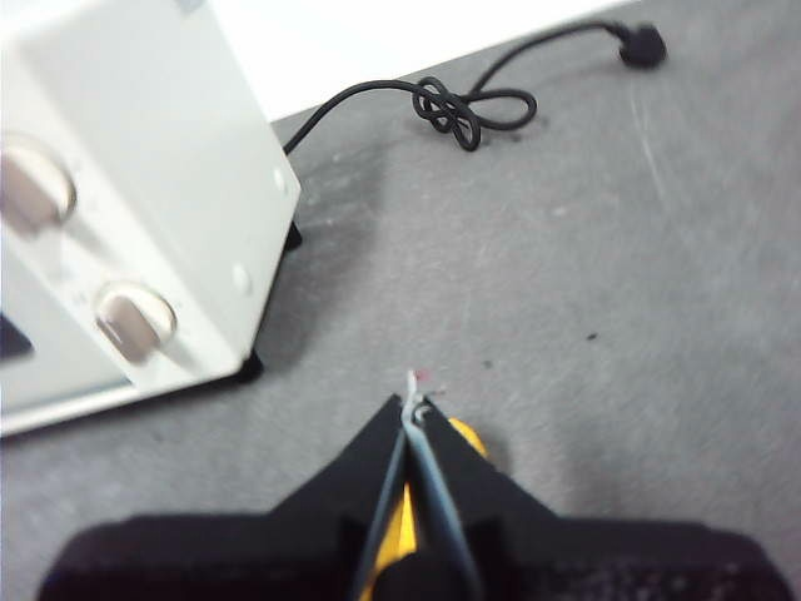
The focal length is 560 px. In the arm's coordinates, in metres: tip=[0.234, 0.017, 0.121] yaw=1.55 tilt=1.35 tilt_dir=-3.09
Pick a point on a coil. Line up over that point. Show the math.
Coil: pixel (463, 112)
Where the gripper would land: below the image
Gap right in the image ≈ 0.028 m
Gap up in the image ≈ 0.397 m
Image right, in the arm's axes = (cos(yaw), sin(yaw)) = (cos(1.55), sin(1.55)) = (0.021, 1.000)
Image up, in the arm's axes = (-sin(yaw), cos(yaw)) = (-1.000, 0.021)
Move = gap right × image right + gap up × image up = 0.028 × (0.021, 1.000) + 0.397 × (-1.000, 0.021) = (-0.396, 0.036) m
New position = tip + move = (0.234, 0.017) + (-0.396, 0.036) = (-0.162, 0.053) m
Distance to move = √((-0.396)² + 0.036²) = 0.398 m
Lined up to begin with (within 0.02 m)? 0.398 ≥ 0.02, so no
